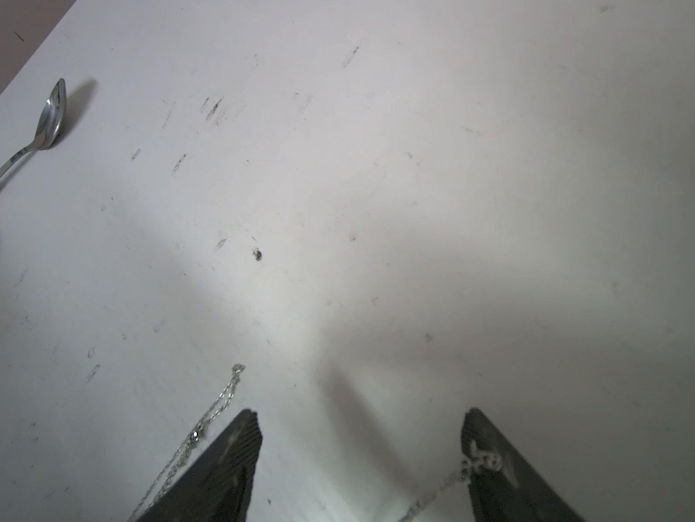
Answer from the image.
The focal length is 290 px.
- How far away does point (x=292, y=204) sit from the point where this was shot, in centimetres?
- 14.8 cm
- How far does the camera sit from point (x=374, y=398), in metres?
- 0.115 m
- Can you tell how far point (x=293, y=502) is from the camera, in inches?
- 4.6 in
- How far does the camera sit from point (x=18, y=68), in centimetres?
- 32.0 cm
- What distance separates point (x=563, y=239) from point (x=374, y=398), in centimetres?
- 9.2 cm
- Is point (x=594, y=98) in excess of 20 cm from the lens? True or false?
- false
